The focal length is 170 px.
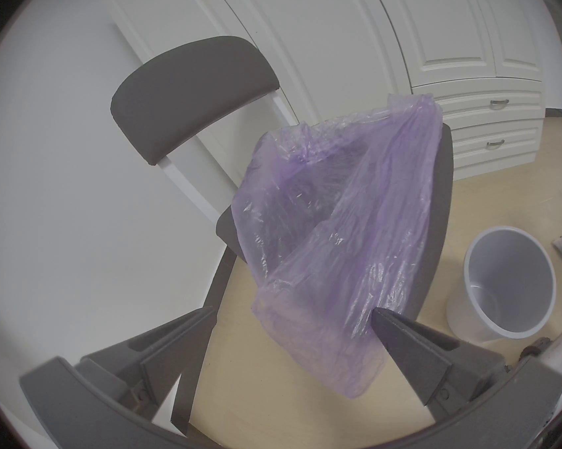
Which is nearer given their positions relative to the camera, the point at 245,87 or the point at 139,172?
the point at 245,87

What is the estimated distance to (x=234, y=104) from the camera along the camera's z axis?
1.105 feet

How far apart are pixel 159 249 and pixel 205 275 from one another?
254 millimetres

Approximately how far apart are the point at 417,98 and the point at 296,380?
2.507ft

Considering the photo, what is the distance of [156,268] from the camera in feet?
1.928

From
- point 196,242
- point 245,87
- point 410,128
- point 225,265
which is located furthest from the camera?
point 225,265

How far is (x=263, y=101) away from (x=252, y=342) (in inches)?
34.28

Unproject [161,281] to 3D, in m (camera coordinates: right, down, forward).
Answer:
(-0.482, 0.227, 0.591)

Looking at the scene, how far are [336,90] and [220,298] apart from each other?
1001 mm

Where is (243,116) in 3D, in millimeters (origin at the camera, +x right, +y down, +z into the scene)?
(-139, -391, 552)

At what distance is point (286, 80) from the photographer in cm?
44.1

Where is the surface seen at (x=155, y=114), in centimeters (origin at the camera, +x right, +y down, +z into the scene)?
(-23.6, -20.3, 24.4)

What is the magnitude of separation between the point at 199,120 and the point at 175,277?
62.4cm

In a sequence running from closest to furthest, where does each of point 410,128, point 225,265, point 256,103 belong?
point 410,128 < point 256,103 < point 225,265

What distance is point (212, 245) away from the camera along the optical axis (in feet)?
2.816

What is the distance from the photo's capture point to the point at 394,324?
0.062 m

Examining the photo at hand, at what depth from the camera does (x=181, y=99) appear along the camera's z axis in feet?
0.866

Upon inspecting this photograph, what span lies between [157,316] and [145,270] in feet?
0.602

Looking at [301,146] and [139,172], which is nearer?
[301,146]

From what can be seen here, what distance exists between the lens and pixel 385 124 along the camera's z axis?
22.7cm

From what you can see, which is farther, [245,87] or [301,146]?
[245,87]

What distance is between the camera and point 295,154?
25.2 centimetres

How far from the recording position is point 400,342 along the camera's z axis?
0.057m
